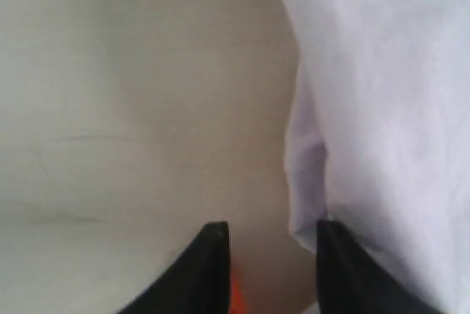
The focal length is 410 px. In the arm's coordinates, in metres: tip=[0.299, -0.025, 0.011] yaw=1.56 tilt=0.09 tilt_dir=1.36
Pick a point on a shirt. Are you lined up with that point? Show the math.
Shirt: at (423, 109)
Going straight down, the gripper lands at: (266, 200)
Gap right in the picture ≈ 0.051 m
Gap up in the picture ≈ 0.034 m
Picture right, in the arm's axes = (cos(yaw), sin(yaw)) = (cos(1.56), sin(1.56)) = (0.011, 1.000)
Picture up, in the arm's axes = (-sin(yaw), cos(yaw)) = (-1.000, 0.011)
Move = gap right · picture right + gap up · picture up = 0.051 · (0.011, 1.000) + 0.034 · (-1.000, 0.011) = (-0.033, 0.051) m
Goal = tip + move = (0.299, -0.025) + (-0.033, 0.051) = (0.266, 0.026) m
Length of the move = √((-0.033)² + 0.051²) = 0.061 m
Lined up (within 0.02 m)? 0.061 ≥ 0.02, so no
